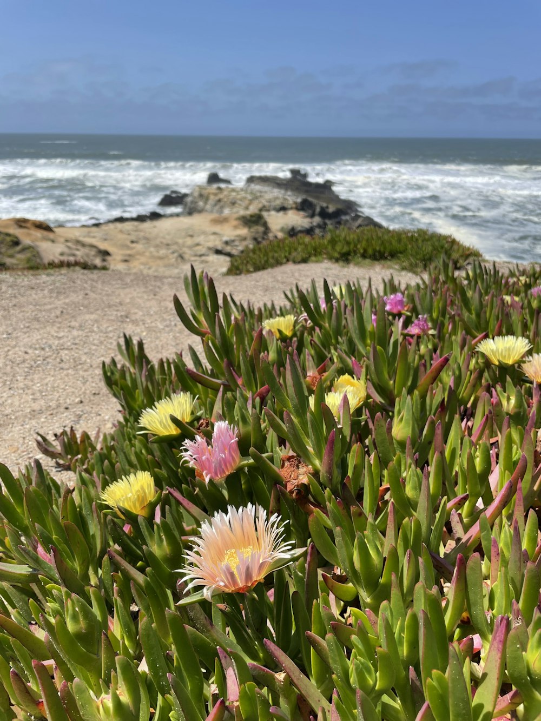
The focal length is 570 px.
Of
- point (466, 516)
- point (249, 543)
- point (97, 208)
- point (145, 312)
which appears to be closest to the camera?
point (249, 543)

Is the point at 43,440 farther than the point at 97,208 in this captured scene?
No

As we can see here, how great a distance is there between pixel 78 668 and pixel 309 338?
1125 mm

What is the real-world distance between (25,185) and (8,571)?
30.6m

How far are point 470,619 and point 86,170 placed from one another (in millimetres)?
36983

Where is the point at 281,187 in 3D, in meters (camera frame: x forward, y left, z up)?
(22.78, -0.45, 6.95)

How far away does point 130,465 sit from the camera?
150cm

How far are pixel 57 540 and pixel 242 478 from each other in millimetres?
360

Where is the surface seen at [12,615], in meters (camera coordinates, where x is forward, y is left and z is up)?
(1.01, 0.46, -0.45)

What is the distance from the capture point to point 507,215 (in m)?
19.0

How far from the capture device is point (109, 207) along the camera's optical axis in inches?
891

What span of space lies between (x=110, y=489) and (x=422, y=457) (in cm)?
62

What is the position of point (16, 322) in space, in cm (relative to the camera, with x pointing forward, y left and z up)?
(470, 211, 31)

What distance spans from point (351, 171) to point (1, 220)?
2851 cm

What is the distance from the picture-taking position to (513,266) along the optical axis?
295 inches

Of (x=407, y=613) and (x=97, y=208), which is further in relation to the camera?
(x=97, y=208)

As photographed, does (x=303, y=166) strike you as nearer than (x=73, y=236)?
No

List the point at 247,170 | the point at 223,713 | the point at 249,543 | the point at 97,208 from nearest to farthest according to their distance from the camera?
the point at 223,713 < the point at 249,543 < the point at 97,208 < the point at 247,170

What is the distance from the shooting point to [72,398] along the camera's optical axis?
10.8 ft

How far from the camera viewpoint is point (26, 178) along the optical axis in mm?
30500

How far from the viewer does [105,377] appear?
2115mm

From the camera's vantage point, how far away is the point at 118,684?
0.80 metres

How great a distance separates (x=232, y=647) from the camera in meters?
0.78
